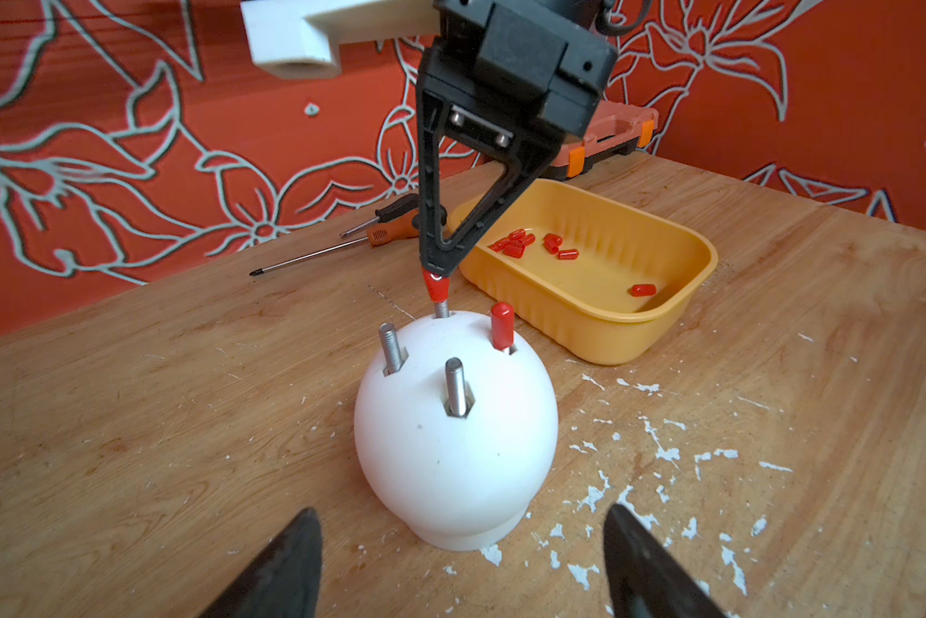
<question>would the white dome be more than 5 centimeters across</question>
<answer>yep</answer>
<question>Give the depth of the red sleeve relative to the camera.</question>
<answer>19.0 centimeters</answer>
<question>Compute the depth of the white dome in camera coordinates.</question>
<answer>17.3 centimeters</answer>
